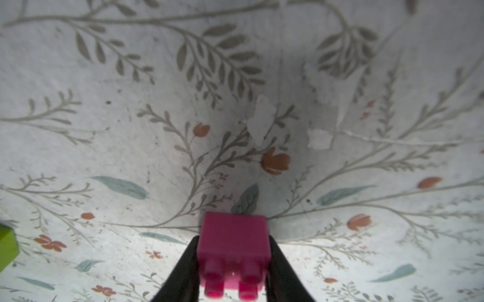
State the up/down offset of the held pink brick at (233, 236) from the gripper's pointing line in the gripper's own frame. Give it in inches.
0.8 up
